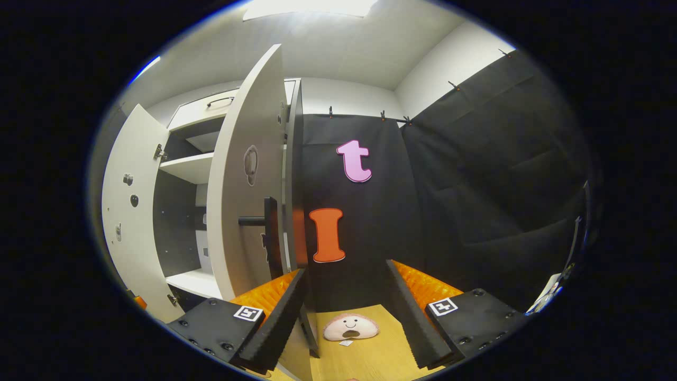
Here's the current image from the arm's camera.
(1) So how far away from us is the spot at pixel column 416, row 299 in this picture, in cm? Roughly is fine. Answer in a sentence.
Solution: The camera is separated from the spot at pixel column 416, row 299 by 8 cm.
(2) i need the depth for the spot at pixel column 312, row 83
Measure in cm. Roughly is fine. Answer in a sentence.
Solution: In this image, the depth of the spot at pixel column 312, row 83 is roughly 160 cm.
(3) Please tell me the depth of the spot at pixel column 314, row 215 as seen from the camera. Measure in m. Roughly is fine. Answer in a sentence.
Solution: Seen from the camera, the spot at pixel column 314, row 215 lies at a depth of 0.77 m.
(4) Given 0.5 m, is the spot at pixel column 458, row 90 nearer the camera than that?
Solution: no
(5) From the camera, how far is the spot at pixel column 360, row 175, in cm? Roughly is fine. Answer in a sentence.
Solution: Looking through the camera, the spot at pixel column 360, row 175 is about 89 cm away.
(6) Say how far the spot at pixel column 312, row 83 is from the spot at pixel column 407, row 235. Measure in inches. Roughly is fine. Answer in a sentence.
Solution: The estimated distance from the spot at pixel column 407, row 235 to the spot at pixel column 312, row 83 is 80 in.
